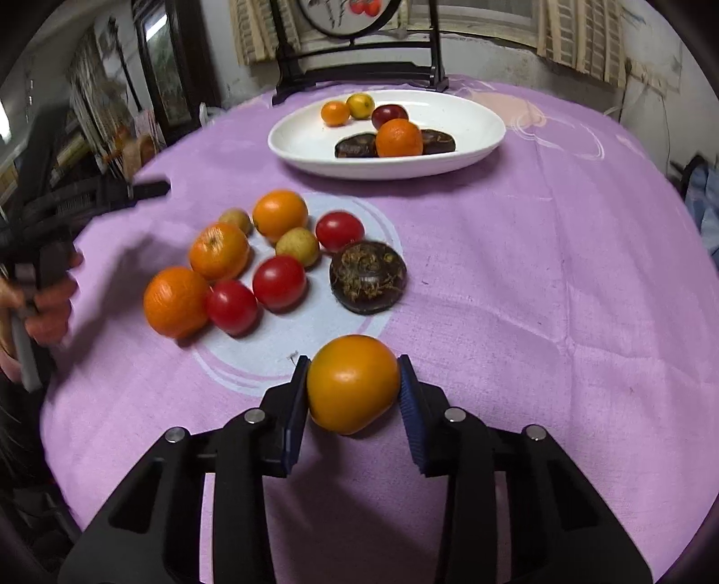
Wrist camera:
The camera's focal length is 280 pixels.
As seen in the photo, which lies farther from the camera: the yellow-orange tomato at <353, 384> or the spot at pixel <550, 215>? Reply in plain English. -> For the yellow-orange tomato at <353, 384> versus the spot at pixel <550, 215>, the deeper object is the spot at pixel <550, 215>.
